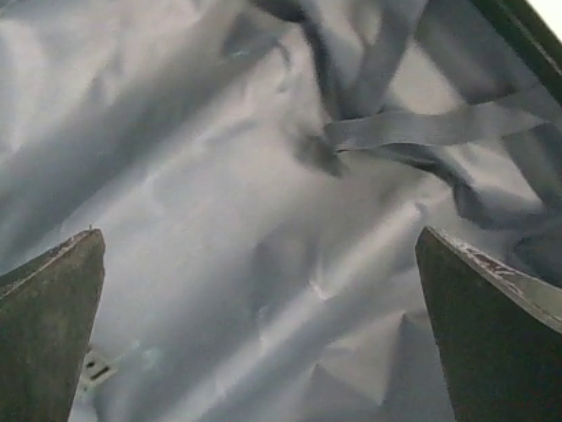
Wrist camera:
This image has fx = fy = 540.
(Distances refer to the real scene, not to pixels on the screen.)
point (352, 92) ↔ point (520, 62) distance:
10.2 centimeters
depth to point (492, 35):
31.0 centimeters
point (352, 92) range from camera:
35.4 centimeters
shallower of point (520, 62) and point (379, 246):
Point (520, 62)
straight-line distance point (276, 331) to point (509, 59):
22.1 centimeters
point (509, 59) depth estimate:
31.4 centimeters
